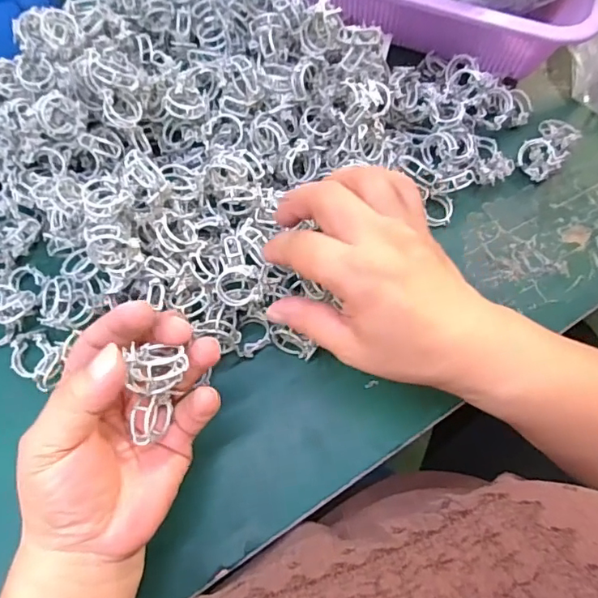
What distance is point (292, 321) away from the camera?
27.0 centimetres

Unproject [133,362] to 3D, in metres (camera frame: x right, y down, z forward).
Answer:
(-0.078, 0.030, 0.232)

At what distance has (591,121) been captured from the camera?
1.279 ft

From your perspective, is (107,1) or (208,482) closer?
(208,482)

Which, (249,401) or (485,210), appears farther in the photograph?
(485,210)

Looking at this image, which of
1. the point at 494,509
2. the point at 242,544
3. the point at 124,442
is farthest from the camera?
the point at 242,544

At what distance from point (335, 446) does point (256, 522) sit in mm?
67

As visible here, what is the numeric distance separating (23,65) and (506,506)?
0.399m

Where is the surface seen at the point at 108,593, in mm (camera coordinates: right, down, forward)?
(-87, 135, 227)

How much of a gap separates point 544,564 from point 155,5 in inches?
16.35

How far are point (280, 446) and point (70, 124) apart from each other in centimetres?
25.7

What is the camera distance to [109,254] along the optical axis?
0.302 meters

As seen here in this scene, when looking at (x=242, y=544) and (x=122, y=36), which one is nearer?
(x=242, y=544)

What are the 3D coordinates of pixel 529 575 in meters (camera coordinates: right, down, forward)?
(0.082, 0.099, 0.177)

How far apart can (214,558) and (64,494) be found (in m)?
0.121

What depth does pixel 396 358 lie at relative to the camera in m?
0.236

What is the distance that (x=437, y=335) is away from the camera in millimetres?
231

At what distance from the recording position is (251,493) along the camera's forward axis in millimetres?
309

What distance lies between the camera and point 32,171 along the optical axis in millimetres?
338

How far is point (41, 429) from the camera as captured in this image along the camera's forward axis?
20.6 centimetres

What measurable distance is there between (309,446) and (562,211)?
25.1cm

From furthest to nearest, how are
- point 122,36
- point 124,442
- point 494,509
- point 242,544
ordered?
point 122,36 → point 242,544 → point 124,442 → point 494,509

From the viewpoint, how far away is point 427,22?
38.4cm
